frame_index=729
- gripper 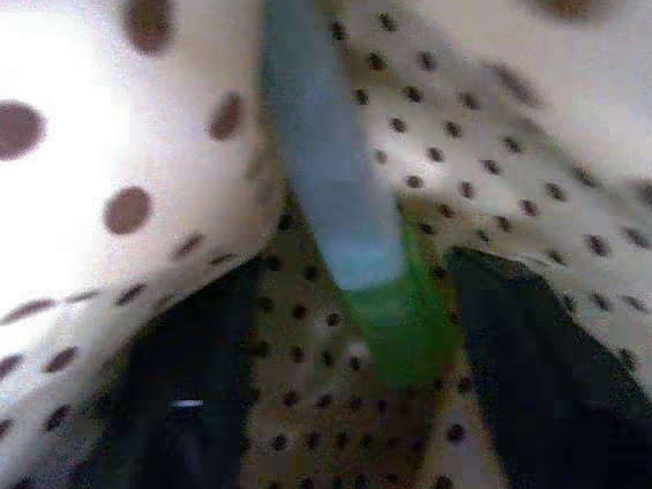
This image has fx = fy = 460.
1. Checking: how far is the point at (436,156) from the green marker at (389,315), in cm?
3.7 cm
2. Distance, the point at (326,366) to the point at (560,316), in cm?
5.7 cm
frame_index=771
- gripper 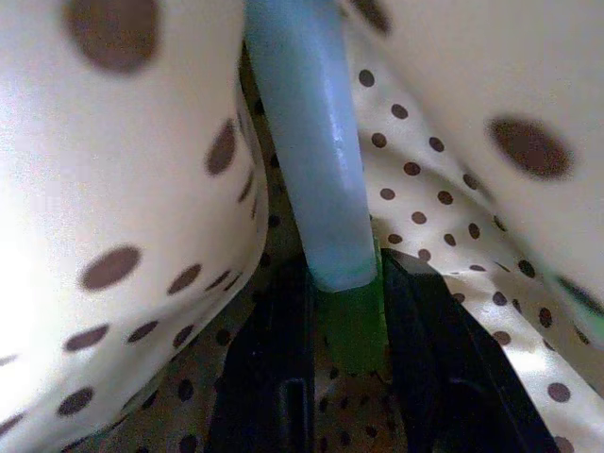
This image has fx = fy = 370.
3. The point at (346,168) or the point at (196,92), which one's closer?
the point at (196,92)
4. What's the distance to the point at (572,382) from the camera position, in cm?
8.8 cm
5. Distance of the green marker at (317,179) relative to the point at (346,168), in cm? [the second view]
0.6 cm
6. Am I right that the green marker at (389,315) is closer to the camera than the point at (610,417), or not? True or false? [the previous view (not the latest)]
false
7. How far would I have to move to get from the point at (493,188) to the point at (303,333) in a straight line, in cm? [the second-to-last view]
5.5 cm
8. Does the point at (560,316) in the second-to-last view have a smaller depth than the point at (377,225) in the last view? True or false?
true
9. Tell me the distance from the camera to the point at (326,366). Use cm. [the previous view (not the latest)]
11.4 cm
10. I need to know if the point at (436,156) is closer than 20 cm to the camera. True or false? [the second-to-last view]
true
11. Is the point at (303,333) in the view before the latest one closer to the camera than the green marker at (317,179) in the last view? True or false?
false
